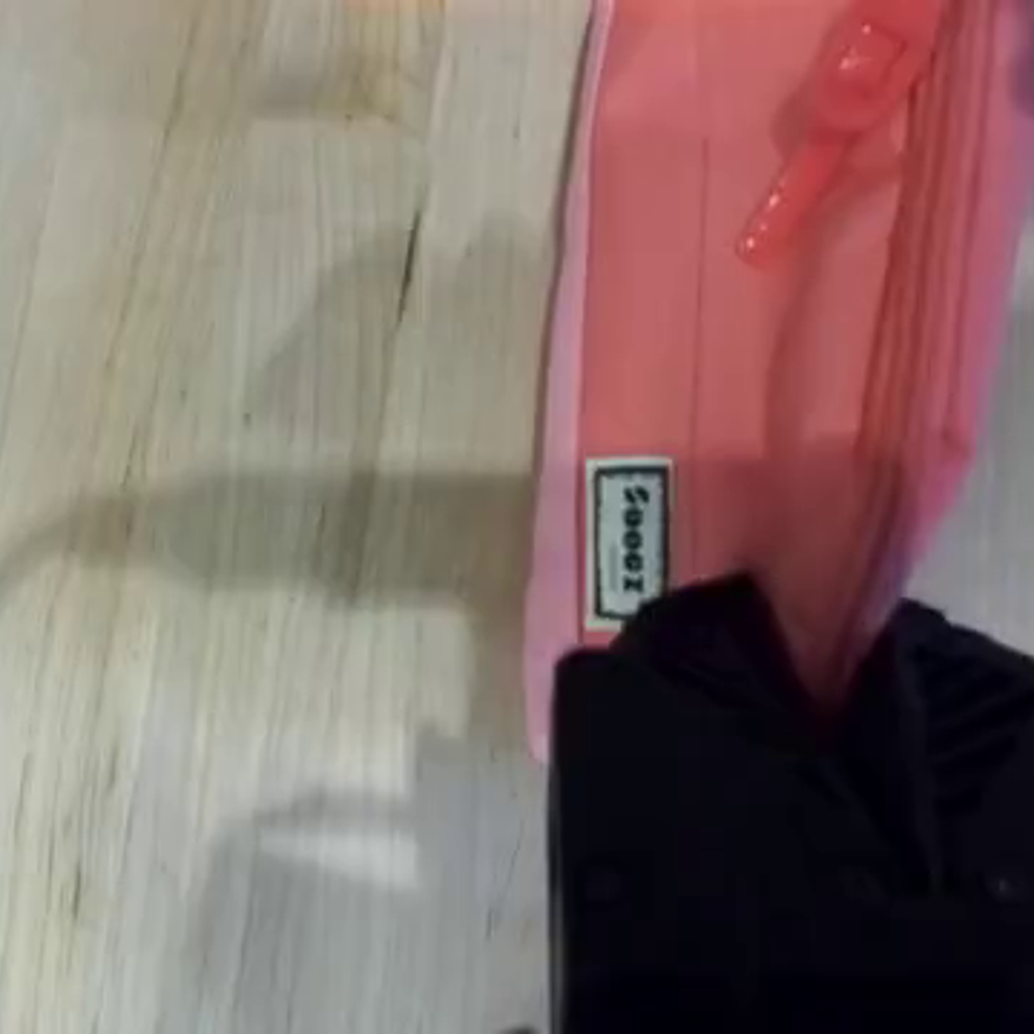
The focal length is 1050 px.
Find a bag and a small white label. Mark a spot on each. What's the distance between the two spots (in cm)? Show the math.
Bag: at (805, 153), depth ≈ 21.2 cm
Small white label: at (627, 483), depth ≈ 22.1 cm
Difference in the image plane ≈ 7.5 cm
Depth difference = 22.1 - 21.2 = 0.9 cm
Total distance = √(difference in the image plane² + depth difference²) = √(7.5² + 0.9²) = 7.6 cm
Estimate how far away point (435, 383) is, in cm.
26.6
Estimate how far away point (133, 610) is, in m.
0.256
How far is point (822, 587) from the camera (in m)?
0.182
